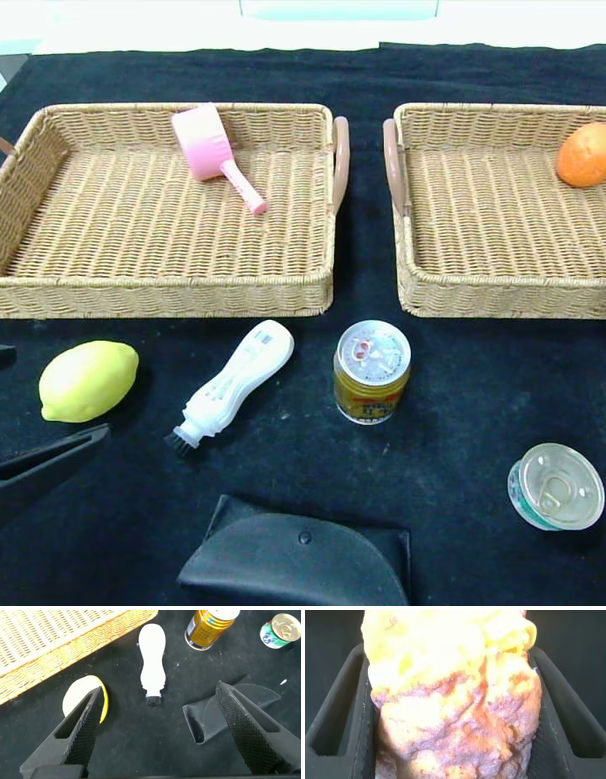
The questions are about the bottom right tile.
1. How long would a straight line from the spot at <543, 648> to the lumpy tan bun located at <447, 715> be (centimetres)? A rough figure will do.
The distance is about 19 cm.
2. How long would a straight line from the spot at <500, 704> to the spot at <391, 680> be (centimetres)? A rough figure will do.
The distance is about 3 cm.
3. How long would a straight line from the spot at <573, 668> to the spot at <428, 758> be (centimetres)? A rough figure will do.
The distance is about 20 cm.
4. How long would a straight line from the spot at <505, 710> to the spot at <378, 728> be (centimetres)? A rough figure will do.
The distance is about 4 cm.
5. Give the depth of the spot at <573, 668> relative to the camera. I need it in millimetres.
It's roughly 260 mm from the lens.
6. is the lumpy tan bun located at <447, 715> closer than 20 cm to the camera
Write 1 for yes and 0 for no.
1
